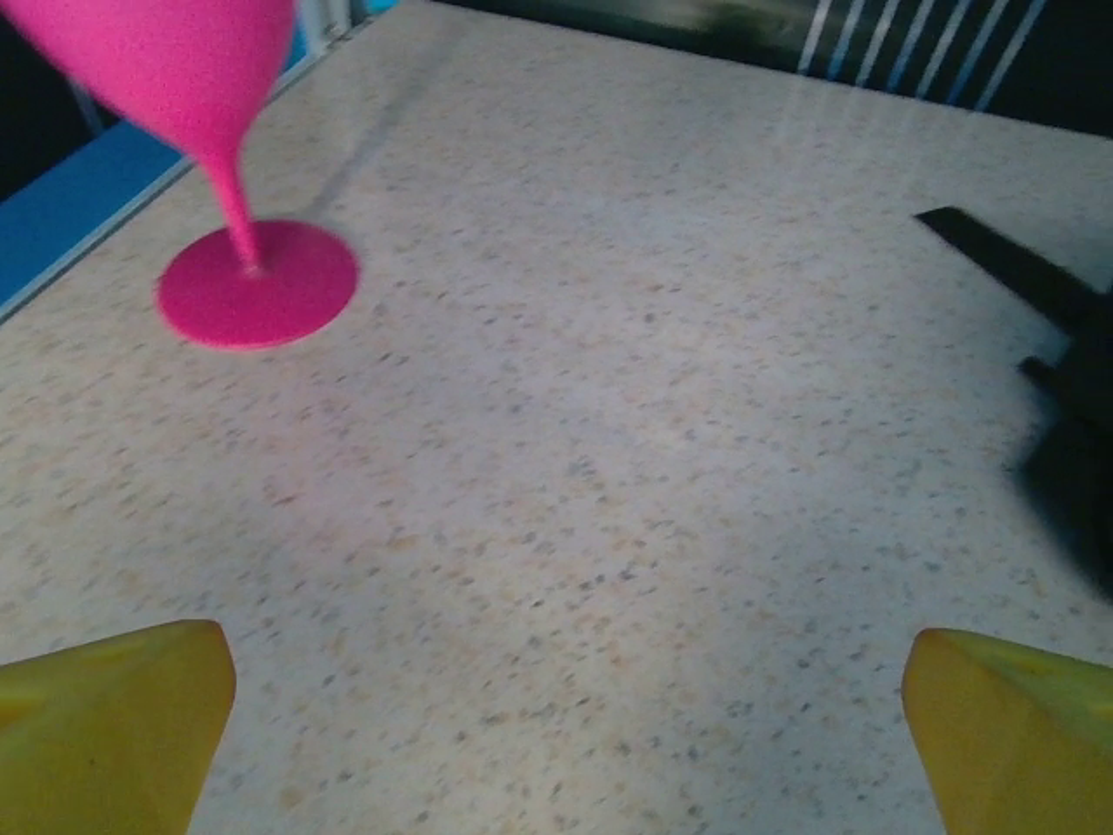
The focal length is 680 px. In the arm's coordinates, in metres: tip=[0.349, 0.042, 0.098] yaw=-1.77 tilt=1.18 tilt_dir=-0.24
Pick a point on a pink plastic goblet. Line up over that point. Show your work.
Pink plastic goblet: pixel (258, 280)
Where the gripper would land: (533, 800)
Gap right in the image ≈ -0.113 m
Gap up in the image ≈ 0.171 m
Image right, in the arm's axes = (cos(yaw), sin(yaw)) = (cos(-1.77), sin(-1.77)) = (-0.198, -0.980)
Image up, in the arm's axes = (-sin(yaw), cos(yaw)) = (0.980, -0.198)
Move = gap right × image right + gap up × image up = -0.113 × (-0.198, -0.980) + 0.171 × (0.980, -0.198) = (0.190, 0.077) m
New position = tip + move = (0.349, 0.042) + (0.190, 0.077) = (0.539, 0.119) m
Length of the move = √(0.190² + 0.077²) = 0.205 m
Lined up before the move (within 0.02 m)? 0.205 ≥ 0.02, so no
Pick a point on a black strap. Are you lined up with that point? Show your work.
Black strap: pixel (1018, 261)
Where the gripper would land: (533, 800)
Gap right in the image ≈ 0.212 m
Gap up in the image ≈ 0.220 m
Image right, in the arm's axes = (cos(yaw), sin(yaw)) = (cos(-1.77), sin(-1.77)) = (-0.198, -0.980)
Image up, in the arm's axes = (-sin(yaw), cos(yaw)) = (0.980, -0.198)
Move = gap right × image right + gap up × image up = 0.212 × (-0.198, -0.980) + 0.220 × (0.980, -0.198) = (0.174, -0.251) m
New position = tip + move = (0.349, 0.042) + (0.174, -0.251) = (0.523, -0.209) m
Length of the move = √(0.174² + (-0.251)²) = 0.305 m
Lined up (within 0.02 m)? 0.305 ≥ 0.02, so no
